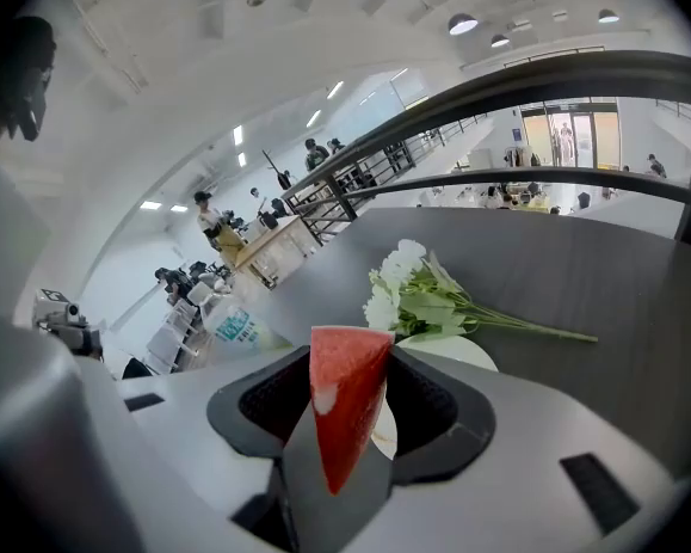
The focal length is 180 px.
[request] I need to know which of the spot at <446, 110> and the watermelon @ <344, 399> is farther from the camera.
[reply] The spot at <446, 110>.
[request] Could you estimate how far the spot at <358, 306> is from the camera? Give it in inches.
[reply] It's roughly 13.7 inches from the lens.
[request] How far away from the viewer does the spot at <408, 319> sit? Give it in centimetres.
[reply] 22.5 centimetres.
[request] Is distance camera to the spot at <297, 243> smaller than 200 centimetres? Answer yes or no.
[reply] No.
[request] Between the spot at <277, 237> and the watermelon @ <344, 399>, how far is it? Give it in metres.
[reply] That's roughly 1.819 metres.
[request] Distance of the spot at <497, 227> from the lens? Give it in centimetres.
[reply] Approximately 27.5 centimetres.
